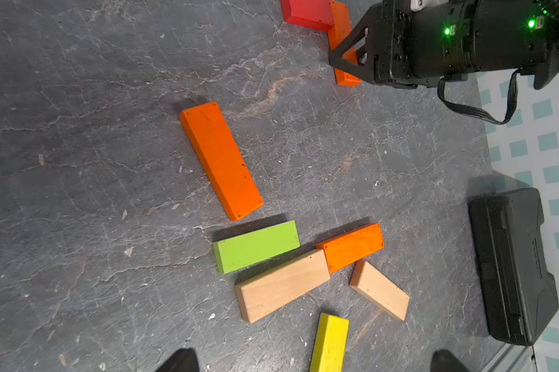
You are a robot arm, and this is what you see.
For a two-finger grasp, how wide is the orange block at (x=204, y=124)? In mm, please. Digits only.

32

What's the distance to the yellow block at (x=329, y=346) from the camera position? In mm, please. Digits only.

278

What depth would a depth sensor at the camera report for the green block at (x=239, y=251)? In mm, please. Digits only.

236

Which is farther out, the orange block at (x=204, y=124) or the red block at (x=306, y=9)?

red block

